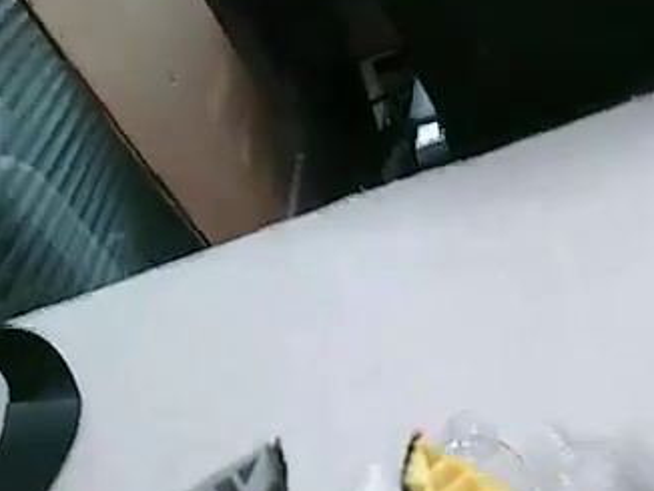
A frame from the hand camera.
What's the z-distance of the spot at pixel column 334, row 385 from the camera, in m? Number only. 0.409
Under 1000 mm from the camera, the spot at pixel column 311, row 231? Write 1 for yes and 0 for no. 1
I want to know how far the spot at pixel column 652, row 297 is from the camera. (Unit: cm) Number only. 36.5
